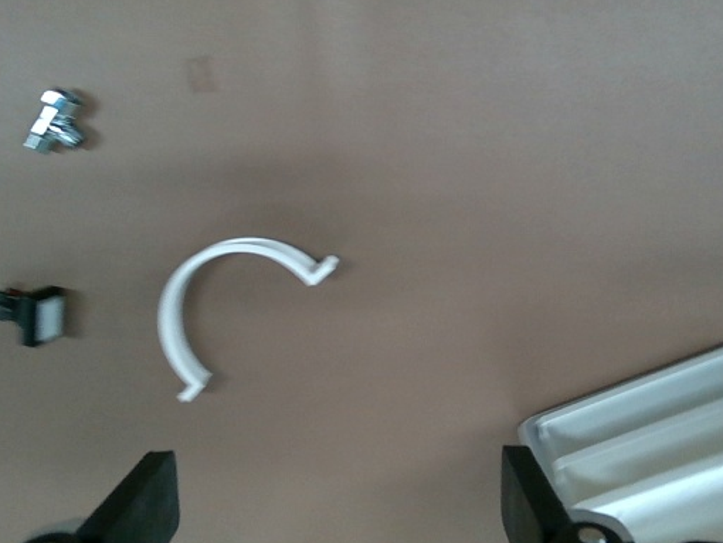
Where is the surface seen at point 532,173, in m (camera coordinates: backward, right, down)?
(-0.465, 0.147, -0.084)

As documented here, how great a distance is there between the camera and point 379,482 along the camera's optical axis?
566 millimetres

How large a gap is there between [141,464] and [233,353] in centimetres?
39.4

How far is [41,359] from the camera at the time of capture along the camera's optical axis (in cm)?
54.9

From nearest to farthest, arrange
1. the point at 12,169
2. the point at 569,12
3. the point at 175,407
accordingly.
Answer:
the point at 569,12, the point at 12,169, the point at 175,407

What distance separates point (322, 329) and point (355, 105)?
20.6 centimetres

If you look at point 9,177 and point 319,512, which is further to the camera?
point 319,512

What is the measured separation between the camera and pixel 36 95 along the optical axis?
0.472 metres

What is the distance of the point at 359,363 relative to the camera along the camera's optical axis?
52.8 centimetres

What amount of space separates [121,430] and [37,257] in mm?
190

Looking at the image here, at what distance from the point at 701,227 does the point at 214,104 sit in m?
0.435

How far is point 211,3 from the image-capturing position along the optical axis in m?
0.441

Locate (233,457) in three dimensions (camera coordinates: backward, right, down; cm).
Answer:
(-56.8, -13.0, 18.9)

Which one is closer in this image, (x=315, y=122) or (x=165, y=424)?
(x=315, y=122)

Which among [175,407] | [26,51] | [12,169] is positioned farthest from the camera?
[175,407]

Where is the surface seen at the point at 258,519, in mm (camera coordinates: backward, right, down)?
(-589, -108, 261)

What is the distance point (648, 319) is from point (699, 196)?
11.8 cm

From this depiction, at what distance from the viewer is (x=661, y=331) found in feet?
1.634

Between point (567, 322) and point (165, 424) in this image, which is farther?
point (165, 424)

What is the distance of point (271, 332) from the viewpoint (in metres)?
0.524

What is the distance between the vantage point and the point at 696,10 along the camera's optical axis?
419 millimetres

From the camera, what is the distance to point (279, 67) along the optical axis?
453 mm

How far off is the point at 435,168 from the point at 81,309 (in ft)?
1.177
